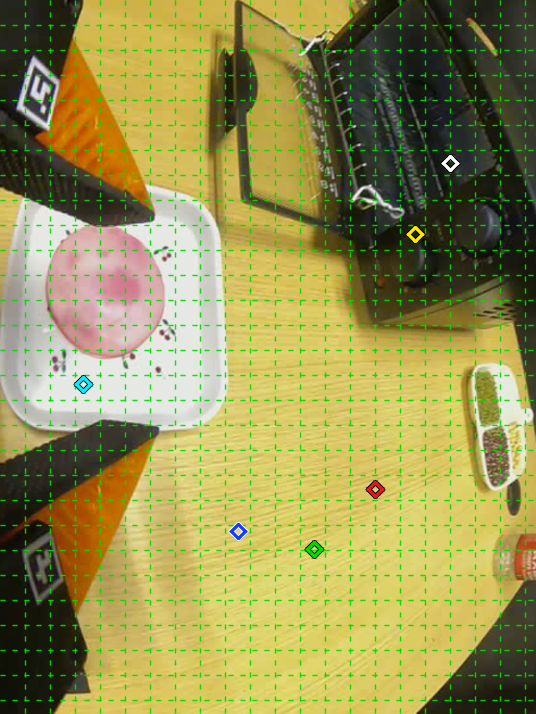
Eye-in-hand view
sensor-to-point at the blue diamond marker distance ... 242 mm
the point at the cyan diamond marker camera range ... 216 mm
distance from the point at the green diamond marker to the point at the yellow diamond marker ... 242 mm
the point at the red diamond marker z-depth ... 309 mm
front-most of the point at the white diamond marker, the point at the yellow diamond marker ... The point at the yellow diamond marker
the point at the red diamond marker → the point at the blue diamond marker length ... 134 mm
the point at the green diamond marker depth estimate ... 265 mm
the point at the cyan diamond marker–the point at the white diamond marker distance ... 510 mm
